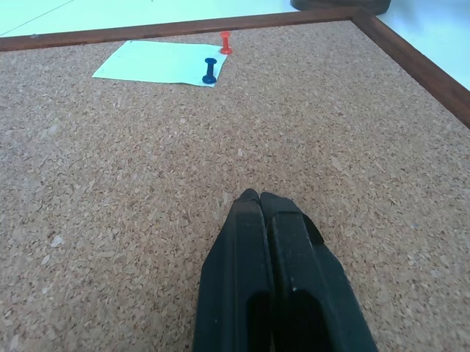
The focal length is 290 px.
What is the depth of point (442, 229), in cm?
10.0
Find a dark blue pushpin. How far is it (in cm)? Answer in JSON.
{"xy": [211, 70], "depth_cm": 16.4}
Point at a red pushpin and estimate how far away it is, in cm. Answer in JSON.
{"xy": [225, 42], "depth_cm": 18.8}
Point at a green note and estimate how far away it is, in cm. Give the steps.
Position in the image: (158, 62)
Opposite edges: (108, 59), (221, 66)
Size in the image = √((221 − 108)² + (66 − 59)²) = 113 px
True size ≈ 7.5 cm
Distance from the camera = focal length × true size ÷ size in the image = 290 × 7.5 ÷ 113 = 19.2 cm
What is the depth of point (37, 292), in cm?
9.0
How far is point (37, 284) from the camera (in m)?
0.091
